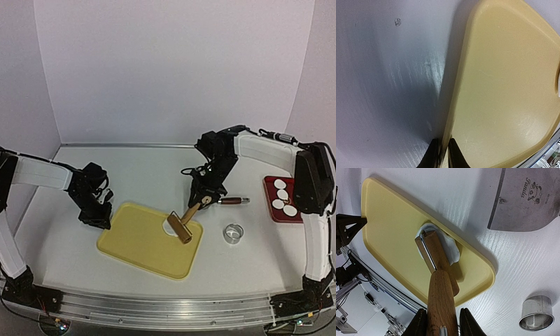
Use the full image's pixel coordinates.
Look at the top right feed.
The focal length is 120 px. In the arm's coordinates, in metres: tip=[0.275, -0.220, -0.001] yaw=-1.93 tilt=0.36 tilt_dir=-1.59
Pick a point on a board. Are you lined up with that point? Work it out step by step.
Board: pixel (504, 87)
Going straight down, the gripper lands at: (445, 142)
Offset right in the picture ≈ 0.055 m
Offset up in the picture ≈ 0.043 m
Picture right, in the arm's axes = (cos(yaw), sin(yaw)) = (cos(-1.93), sin(-1.93)) = (-0.352, -0.936)
Picture up, in the arm's axes = (-sin(yaw), cos(yaw)) = (0.936, -0.352)
Move = offset right * picture right + offset up * picture up = 0.055 * (-0.352, -0.936) + 0.043 * (0.936, -0.352) = (0.021, -0.067) m
New position = tip + move = (0.275, -0.220) + (0.021, -0.067) = (0.296, -0.287) m
Distance to move = sqrt(0.021^2 + (-0.067)^2) = 0.070 m
Lined up (within 0.02 m)? 0.070 >= 0.02, so no
